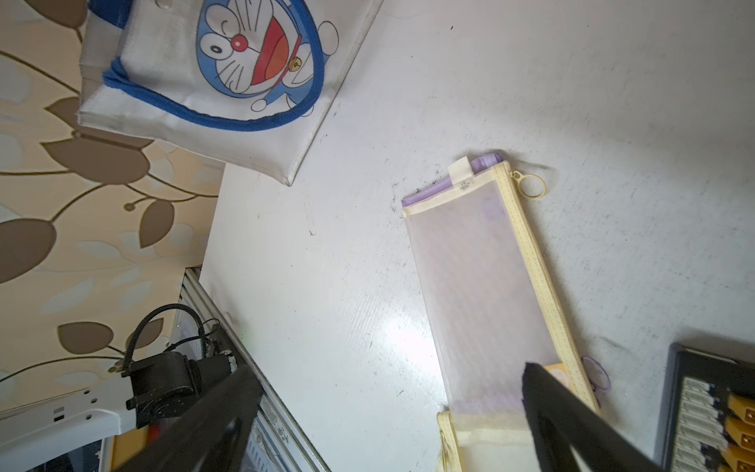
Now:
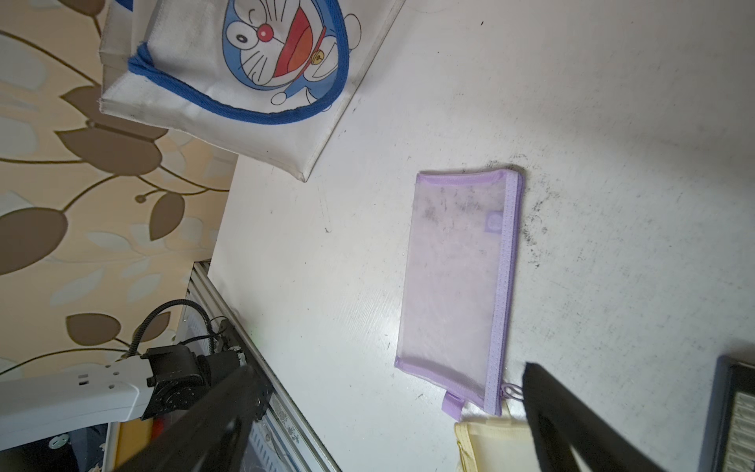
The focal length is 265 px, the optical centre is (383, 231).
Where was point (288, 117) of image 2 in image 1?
[266, 123]
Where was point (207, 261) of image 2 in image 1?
[198, 267]
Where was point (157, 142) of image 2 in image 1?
[144, 150]
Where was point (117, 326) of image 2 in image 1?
[109, 334]
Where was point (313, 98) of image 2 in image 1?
[293, 104]
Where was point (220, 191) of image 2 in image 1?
[209, 197]
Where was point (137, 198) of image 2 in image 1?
[126, 207]
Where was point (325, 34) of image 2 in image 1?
[300, 42]
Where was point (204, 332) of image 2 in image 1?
[196, 335]
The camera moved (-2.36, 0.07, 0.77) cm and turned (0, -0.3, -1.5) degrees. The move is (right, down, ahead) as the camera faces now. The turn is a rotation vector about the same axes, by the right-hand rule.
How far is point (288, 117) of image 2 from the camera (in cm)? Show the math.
Same point in image 1: (266, 123)
Lens distortion: small
With the camera's turn undone = (266, 123) rotated by (0, 0.3, 1.5) degrees = (271, 120)
Parallax in x = 271 - 288 = -17 px
Pixels from centre = 271 - 383 = -112 px
Depth = (focal length × move right - pixels from centre × move ahead) / parallax = (265 × (-2.36) - (-112) × 0.77) / (-17) = (-625.4 - (-86.24)) / (-17) = -539.16 / (-17) = 31.7 cm
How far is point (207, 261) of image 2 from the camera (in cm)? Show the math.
Same point in image 1: (198, 267)
Lens distortion: small
With the camera's turn undone = (198, 267) rotated by (0, 0.3, 1.5) degrees = (199, 262)
Parallax in x = 199 - 207 = -8 px, too small to triangulate
Depth ≈ 72.0 cm
